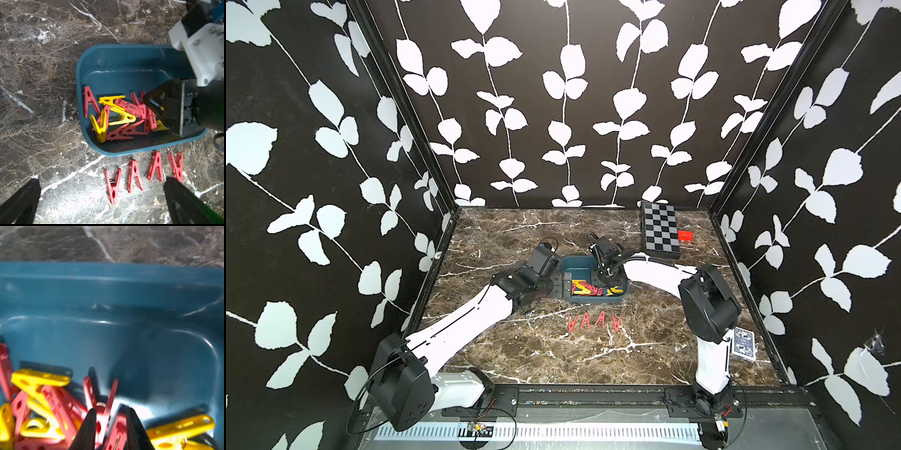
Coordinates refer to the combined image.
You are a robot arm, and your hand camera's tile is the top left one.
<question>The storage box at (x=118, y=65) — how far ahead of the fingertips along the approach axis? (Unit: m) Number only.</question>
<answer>0.214</answer>
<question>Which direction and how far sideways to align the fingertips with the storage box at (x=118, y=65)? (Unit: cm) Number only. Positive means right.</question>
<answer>+3.8</answer>
